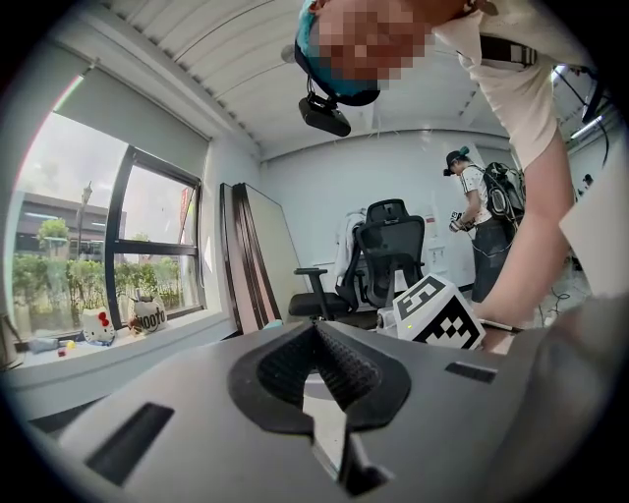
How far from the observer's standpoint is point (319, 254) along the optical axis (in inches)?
92.57

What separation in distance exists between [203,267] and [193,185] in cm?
105.5

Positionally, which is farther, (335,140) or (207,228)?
(335,140)

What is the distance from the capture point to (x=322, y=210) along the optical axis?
7.821 feet

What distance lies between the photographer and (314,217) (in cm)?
240.6

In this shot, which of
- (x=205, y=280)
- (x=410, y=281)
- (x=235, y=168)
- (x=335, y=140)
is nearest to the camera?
(x=410, y=281)

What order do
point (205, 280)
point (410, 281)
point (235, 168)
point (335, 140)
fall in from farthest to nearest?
point (335, 140) → point (235, 168) → point (205, 280) → point (410, 281)

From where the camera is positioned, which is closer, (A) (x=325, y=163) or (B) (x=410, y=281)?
(B) (x=410, y=281)

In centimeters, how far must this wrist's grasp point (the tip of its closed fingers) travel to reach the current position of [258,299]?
156.8

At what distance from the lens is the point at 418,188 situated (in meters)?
2.044

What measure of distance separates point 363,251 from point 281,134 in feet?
8.585

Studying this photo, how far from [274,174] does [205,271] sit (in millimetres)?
2114

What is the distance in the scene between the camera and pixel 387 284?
1092 mm

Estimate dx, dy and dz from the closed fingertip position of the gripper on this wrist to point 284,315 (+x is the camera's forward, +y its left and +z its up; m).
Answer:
(1.357, 0.329, -0.643)

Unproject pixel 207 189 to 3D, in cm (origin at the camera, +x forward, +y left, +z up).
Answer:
(155.0, 134.4, 76.4)

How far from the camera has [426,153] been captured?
2013 millimetres

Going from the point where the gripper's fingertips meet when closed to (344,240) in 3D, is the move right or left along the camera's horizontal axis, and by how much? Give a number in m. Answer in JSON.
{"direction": "right", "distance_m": 0.250}

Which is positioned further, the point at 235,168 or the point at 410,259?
the point at 235,168

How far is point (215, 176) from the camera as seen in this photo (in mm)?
1546

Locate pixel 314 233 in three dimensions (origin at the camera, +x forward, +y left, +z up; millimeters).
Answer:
(2392, 1, 269)

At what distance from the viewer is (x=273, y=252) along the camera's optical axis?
178.1 centimetres

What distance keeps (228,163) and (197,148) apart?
1.596 ft

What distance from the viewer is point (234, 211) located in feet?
5.402

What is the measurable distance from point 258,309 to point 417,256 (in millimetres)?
1592

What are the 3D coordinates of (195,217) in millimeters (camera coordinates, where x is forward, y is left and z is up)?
(1507, 1467, 395)

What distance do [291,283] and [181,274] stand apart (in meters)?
1.330

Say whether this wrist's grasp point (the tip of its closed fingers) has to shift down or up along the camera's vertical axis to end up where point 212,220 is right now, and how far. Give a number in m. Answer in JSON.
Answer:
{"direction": "up", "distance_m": 0.389}
